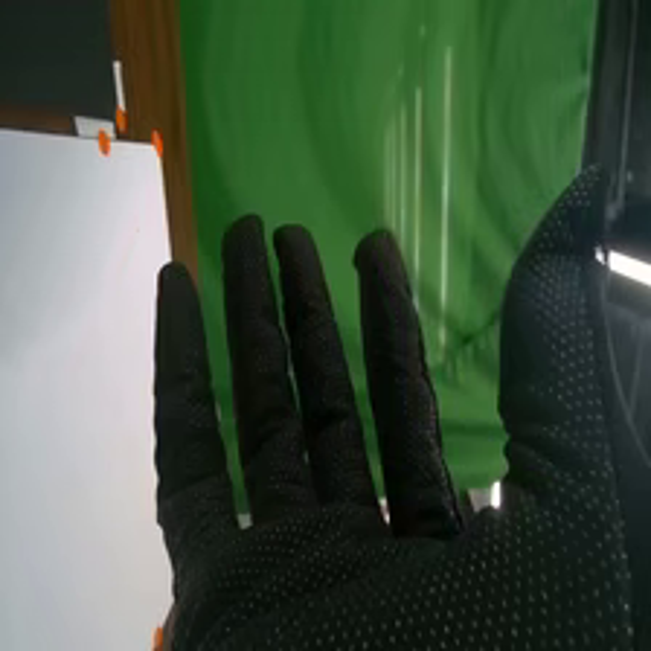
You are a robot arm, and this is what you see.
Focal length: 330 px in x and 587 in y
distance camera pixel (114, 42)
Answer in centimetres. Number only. 31.0
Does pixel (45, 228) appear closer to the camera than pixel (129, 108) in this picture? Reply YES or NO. YES
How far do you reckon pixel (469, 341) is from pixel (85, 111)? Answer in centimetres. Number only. 152.7
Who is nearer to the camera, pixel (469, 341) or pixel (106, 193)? pixel (106, 193)
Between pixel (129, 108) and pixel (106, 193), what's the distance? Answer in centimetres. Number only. 6.5
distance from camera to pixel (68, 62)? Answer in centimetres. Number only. 25.9
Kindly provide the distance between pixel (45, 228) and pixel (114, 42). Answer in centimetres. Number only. 13.4
